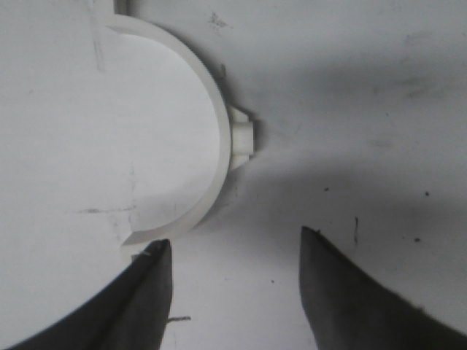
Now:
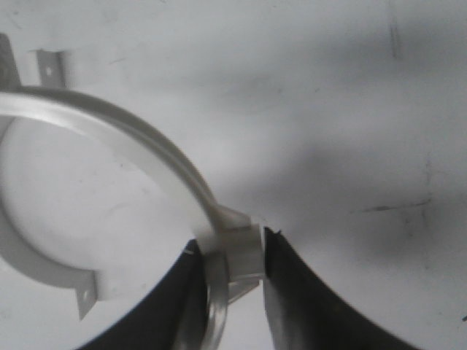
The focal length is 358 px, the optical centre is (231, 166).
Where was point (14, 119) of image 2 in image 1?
out of view
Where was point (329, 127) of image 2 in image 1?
[42, 129]
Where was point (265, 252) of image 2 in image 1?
on the gripper
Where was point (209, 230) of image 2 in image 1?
moved
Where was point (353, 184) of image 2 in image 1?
[66, 186]
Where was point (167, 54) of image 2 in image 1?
out of view
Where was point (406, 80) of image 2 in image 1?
[109, 92]
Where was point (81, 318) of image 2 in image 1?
out of view
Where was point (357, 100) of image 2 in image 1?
[67, 106]
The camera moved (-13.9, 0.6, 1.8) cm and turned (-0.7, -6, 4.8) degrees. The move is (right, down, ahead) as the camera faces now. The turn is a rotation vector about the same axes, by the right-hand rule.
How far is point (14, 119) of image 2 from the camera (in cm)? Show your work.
Same point in image 1: out of view, so can't triangulate
Depth ≈ 20.9 cm
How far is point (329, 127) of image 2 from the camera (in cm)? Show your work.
Same point in image 1: (42, 129)
Lens distortion: small
With the camera's turn undone = (42, 129) rotated by (0.7, 6, -4.8) degrees = (85, 140)
Disparity in x = 85 − 329 = -244 px
Pixels from centre = 85 − 231 = -146 px
Depth = (focal length × move right − pixels from centre × move ahead) / disparity = (358 × (-13.9) − (-146) × 1.8) / (-244) = (-4976.2 − (-262.8)) / (-244) = -4713.4 / (-244) = 19.3 cm
